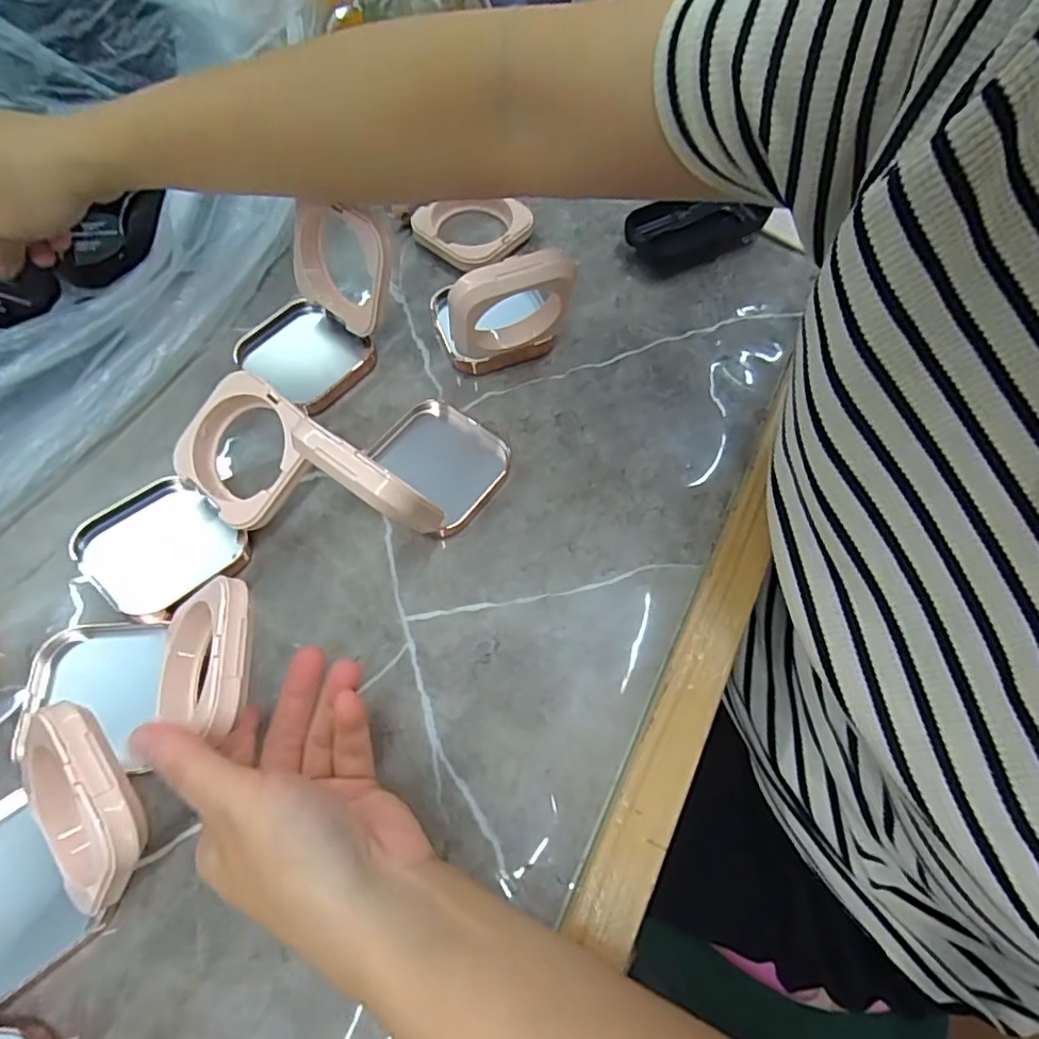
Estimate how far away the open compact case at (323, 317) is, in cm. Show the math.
Opposite edges: (378, 211), (290, 402)
Physical size ≈ 13.4 cm
Size in pixels = √((378 − 290)² + (402 − 211)²) = 210 px
Focal length ≈ 610 px
Distance from the camera = focal length × physical size ÷ size in pixels = 610 × 13.4 ÷ 210 = 38.9 cm
